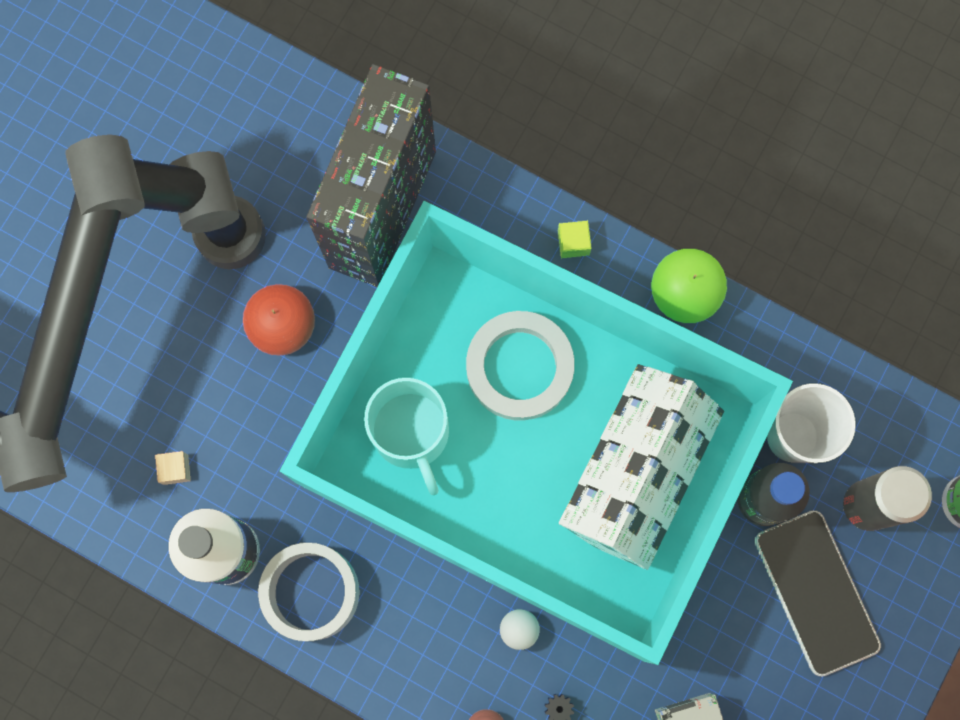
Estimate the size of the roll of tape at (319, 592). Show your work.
True span ≈ 9.8 cm
Opposite edges: (259, 592), (358, 592)
Apparent span = 358 - 259 = 99 px
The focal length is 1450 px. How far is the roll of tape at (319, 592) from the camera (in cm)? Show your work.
Distance = focal length * true span / apparent span = 1450 * 9.8 / 99 = 143.5 cm
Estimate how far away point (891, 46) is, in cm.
235.1
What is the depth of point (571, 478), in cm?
149.7
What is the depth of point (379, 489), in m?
1.50
